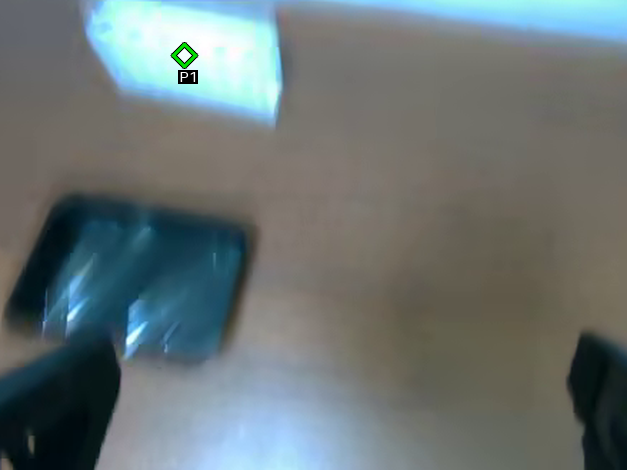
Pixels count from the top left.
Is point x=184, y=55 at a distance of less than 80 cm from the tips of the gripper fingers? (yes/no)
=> yes
